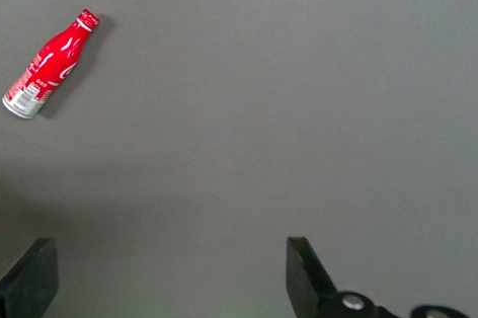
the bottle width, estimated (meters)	0.05
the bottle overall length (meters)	0.19
